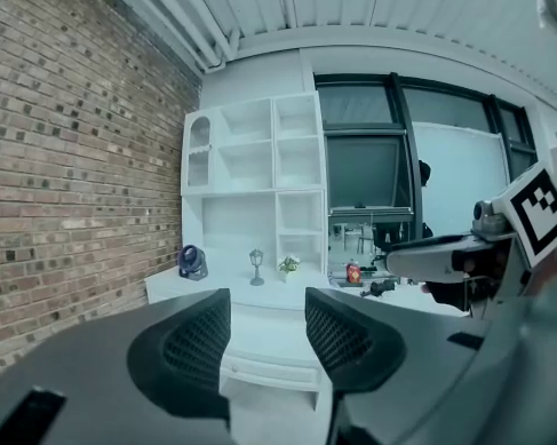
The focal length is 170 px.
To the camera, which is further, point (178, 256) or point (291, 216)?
point (291, 216)

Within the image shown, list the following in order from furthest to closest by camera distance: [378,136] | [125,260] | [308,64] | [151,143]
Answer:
[378,136] > [308,64] > [151,143] > [125,260]

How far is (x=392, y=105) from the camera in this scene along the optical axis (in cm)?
147.6

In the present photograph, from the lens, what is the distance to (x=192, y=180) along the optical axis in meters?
1.149

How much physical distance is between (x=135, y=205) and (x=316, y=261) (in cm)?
128.0

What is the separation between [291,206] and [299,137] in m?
0.535

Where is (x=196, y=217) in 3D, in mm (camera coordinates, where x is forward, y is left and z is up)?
(1319, 668, 28)

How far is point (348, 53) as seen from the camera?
1165mm

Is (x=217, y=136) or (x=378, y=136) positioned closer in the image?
(x=217, y=136)

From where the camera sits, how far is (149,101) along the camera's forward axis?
2.751 feet

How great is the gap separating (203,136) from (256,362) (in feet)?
4.479

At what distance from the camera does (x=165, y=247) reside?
1.153 meters

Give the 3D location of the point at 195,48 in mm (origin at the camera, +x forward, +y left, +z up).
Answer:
(949, 701, 1476)

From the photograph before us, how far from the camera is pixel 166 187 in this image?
114.1 centimetres

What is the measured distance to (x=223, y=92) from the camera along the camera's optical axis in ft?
4.526

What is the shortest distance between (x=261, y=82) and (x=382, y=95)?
1.359m

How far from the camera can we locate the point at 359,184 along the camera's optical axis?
1.623 m

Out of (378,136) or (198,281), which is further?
(378,136)

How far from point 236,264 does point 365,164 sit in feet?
4.988

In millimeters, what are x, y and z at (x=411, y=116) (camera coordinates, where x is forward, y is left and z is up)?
(1410, -1454, 1092)

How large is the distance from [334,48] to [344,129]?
33.33 inches

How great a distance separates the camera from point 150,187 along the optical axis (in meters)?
0.987

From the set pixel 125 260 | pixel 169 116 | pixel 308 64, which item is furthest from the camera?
pixel 308 64
